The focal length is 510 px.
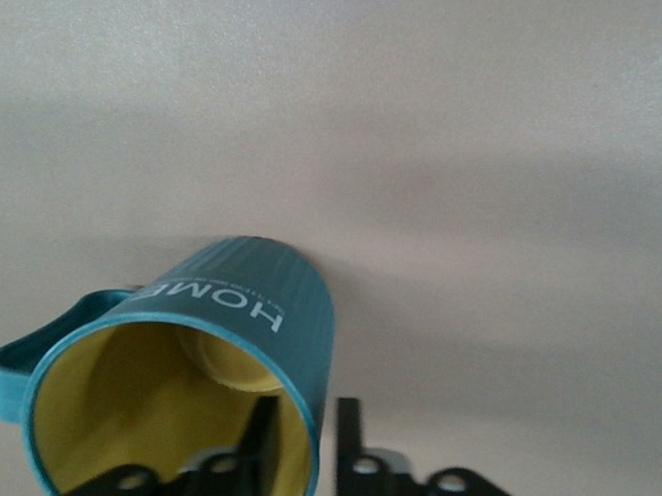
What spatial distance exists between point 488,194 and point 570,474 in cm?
14.2

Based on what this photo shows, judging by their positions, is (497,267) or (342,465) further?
(497,267)

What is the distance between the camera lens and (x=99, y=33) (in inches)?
8.09

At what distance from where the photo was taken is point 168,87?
0.209 metres

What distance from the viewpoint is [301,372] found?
14.1 centimetres

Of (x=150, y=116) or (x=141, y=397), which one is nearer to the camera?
(x=141, y=397)

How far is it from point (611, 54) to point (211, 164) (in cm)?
16.4

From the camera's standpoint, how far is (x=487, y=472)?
0.242m

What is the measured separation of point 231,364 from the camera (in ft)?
0.766

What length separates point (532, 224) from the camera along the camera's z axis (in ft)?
0.687

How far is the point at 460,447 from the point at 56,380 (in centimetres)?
17.7

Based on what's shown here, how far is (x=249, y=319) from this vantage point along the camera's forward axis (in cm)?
14.1

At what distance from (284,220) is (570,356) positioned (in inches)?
5.50

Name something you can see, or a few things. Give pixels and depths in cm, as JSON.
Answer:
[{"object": "cup", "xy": [230, 308], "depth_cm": 14.1}]

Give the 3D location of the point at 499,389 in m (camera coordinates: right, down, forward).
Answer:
(0.077, 0.065, 0.230)

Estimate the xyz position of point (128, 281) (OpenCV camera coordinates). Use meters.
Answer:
(-0.091, 0.015, 0.233)

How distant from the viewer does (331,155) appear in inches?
8.26

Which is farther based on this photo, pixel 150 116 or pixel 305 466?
pixel 150 116
